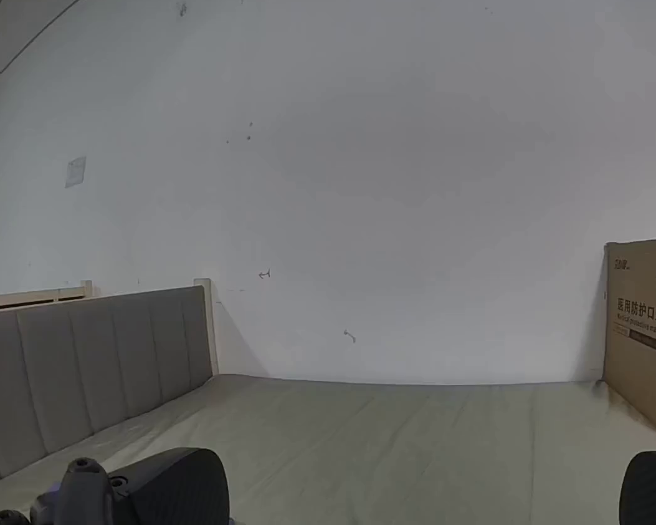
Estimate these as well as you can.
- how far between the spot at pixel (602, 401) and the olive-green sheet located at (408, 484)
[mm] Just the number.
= 682
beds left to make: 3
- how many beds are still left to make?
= 3 beds
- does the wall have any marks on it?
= yes, a few small ones
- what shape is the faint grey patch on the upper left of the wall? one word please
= rectangular
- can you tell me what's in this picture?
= a bed with a pale greenish sheet and a grey padded headboard against a white wall, with a cardboard box on the right and black gripper parts at the bottom edge.
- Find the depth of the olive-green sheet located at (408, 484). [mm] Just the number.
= 573
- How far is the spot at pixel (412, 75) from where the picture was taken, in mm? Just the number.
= 1188
